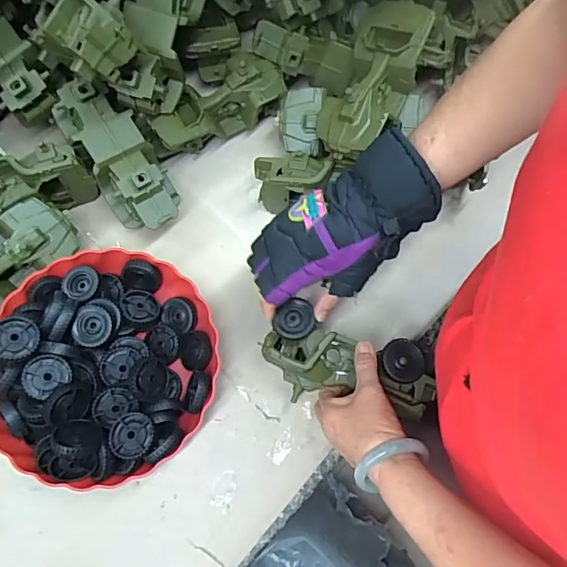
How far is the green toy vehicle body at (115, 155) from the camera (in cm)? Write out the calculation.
Edges: (70, 81), (163, 225)
Physical size ~ 19.6 cm
Apparent size = sqrt((163 - 70)**2 + (225 - 81)**2) = 171 px
Focal length ~ 470 px
Depth = focal length * physical size / apparent size = 470 * 19.6 / 171 = 53.9 cm
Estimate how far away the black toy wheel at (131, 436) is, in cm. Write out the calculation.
Edges: (131, 412), (131, 459)
Physical size ~ 4.6 cm
Apparent size = 459 - 412 = 47 px
Depth = focal length * physical size / apparent size = 470 * 4.6 / 47 = 46.0 cm
